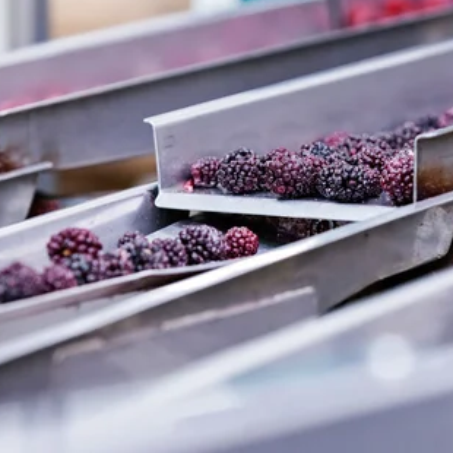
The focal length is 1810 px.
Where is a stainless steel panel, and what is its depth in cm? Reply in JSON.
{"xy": [198, 85], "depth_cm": 80.8}
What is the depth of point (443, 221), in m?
0.68
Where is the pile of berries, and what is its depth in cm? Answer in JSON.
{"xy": [79, 266], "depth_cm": 64.1}
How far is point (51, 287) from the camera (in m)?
0.63
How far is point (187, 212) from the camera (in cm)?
72.3
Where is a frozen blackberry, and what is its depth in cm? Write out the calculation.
Position in the image: (348, 183)
Edges: (317, 180), (380, 186)
Span in pixels = √((380 − 317)² + (186 − 180)²) = 63 px
Real span ≈ 2.4 cm
Distance from the camera = focal length × real span ÷ span in pixels = 1810 × 2.4 ÷ 63 = 69.0 cm
